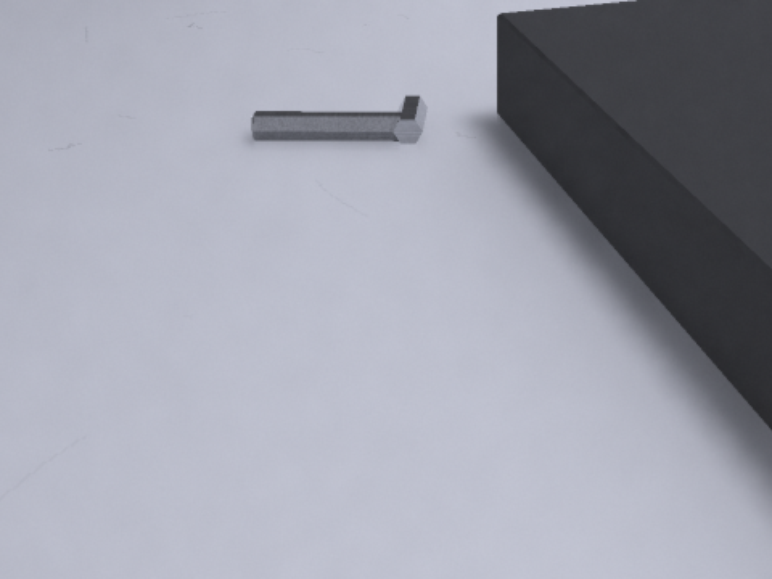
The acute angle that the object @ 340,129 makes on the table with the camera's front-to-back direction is 84 deg.
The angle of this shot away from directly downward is 63 deg.
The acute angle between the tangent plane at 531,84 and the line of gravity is 0 deg.
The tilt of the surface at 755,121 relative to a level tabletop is 0 deg.
